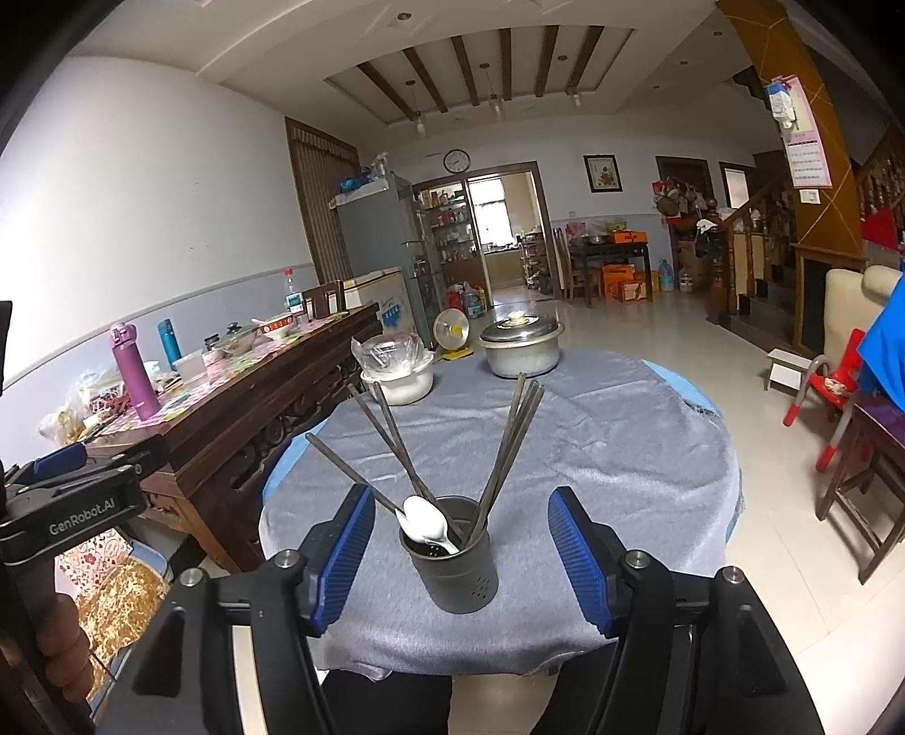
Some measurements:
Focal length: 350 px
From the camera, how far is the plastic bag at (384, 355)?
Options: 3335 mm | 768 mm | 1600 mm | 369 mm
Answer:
768 mm
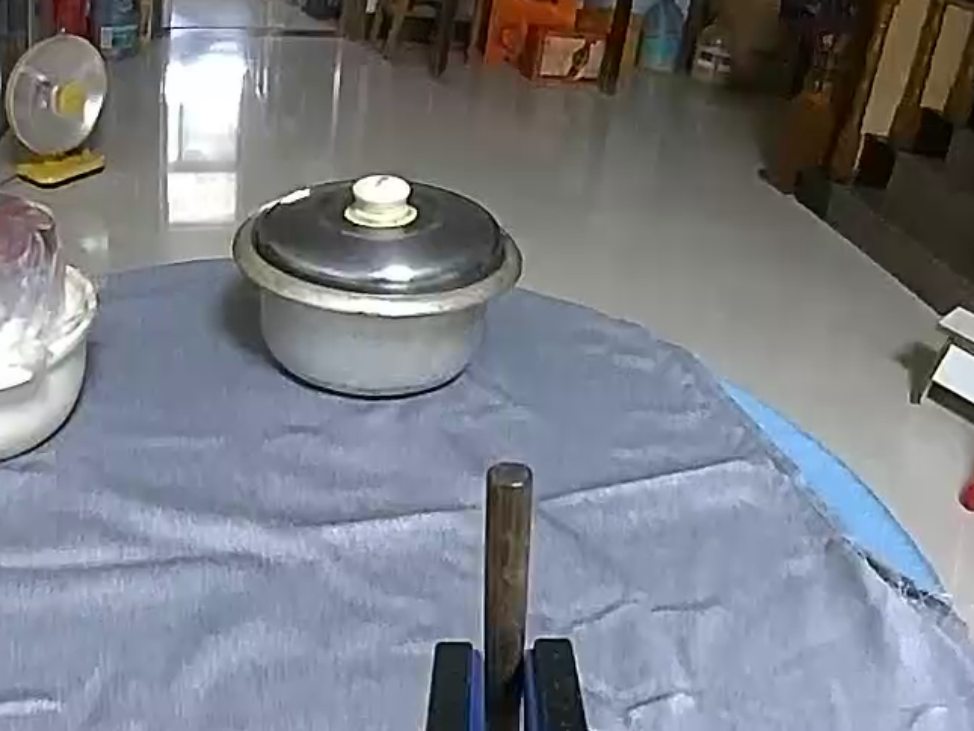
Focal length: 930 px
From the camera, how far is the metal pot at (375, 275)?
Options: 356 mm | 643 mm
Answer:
643 mm
